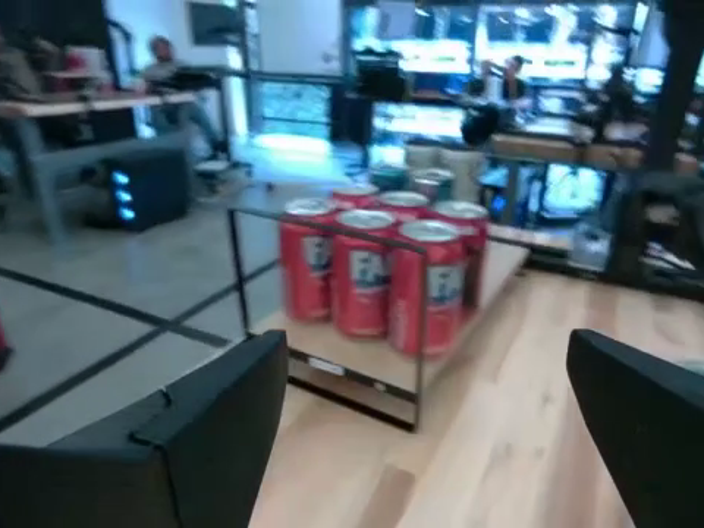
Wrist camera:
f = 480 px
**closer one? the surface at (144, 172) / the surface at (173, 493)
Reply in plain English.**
The surface at (173, 493) is closer.

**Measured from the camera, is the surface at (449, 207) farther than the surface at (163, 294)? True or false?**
false

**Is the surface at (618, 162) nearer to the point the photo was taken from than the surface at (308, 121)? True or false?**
true

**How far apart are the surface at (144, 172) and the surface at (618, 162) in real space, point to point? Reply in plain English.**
~2.73 m

